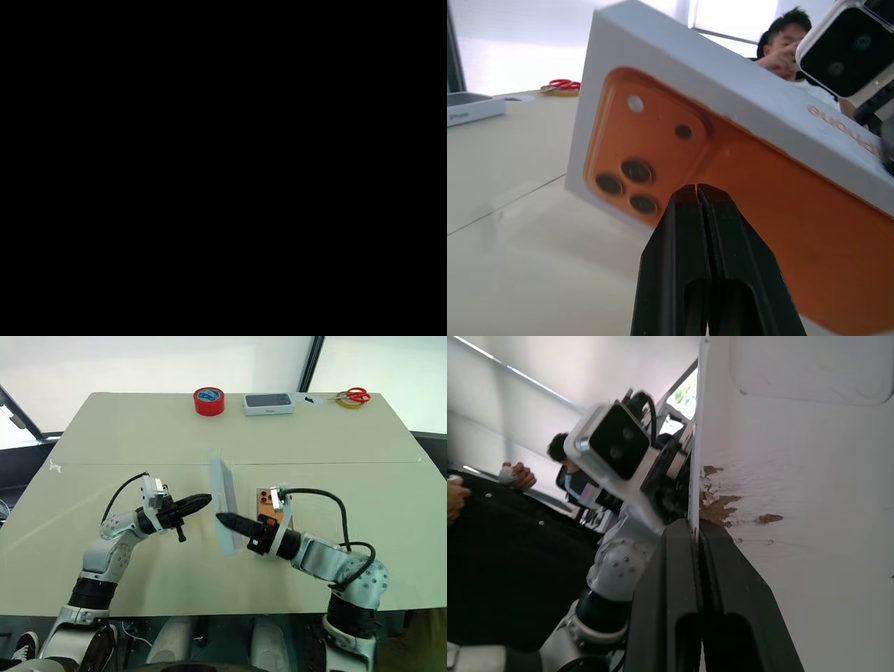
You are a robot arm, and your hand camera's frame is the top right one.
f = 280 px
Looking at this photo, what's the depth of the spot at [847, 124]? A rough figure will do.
The camera's distance to the spot at [847, 124] comes out to 14 cm.

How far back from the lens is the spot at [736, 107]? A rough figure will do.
The distance between the lens and the spot at [736, 107] is 9 cm.

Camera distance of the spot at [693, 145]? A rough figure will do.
The depth of the spot at [693, 145] is 10 cm.

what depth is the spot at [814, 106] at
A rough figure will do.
The spot at [814, 106] appears at a camera distance of 13 cm.

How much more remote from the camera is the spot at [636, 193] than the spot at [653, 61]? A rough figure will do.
The spot at [636, 193] is farther from the camera than the spot at [653, 61] by 3 cm.

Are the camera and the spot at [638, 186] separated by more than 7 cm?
yep

